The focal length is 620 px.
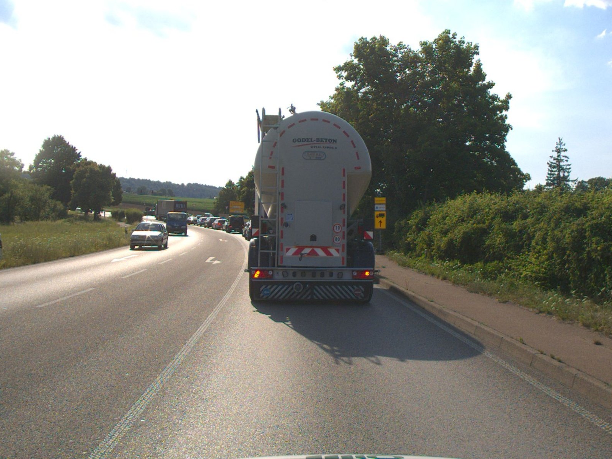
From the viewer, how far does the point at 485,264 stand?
16340 mm

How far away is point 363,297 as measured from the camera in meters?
12.0

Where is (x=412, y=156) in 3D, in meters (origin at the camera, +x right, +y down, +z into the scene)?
(5.62, -3.67, 32.46)

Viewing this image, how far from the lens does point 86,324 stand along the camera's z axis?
9.34 m

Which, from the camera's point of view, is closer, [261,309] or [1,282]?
[261,309]

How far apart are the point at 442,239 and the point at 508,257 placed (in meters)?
4.45

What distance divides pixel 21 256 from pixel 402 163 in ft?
67.6

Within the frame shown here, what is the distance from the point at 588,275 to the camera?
11693 mm

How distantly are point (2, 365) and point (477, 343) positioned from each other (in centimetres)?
581

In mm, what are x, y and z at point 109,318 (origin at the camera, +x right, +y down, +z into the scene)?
(-3140, 1363, 10001)

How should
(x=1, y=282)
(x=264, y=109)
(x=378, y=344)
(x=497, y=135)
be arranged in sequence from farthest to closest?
1. (x=497, y=135)
2. (x=1, y=282)
3. (x=264, y=109)
4. (x=378, y=344)

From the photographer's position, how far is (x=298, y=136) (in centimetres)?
1235

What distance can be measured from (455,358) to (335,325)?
8.99ft

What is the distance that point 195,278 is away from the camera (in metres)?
17.5

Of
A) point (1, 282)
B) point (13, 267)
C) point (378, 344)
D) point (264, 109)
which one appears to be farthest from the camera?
point (13, 267)

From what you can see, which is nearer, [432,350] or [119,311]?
[432,350]

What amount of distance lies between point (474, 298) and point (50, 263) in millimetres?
16287

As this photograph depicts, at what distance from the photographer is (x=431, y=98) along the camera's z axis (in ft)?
115

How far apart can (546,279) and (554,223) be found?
3.92ft

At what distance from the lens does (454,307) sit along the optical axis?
10974 mm

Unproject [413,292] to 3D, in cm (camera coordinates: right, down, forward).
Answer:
(235, 132, 1350)

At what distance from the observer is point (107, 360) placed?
701 cm

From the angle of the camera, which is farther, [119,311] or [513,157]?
[513,157]
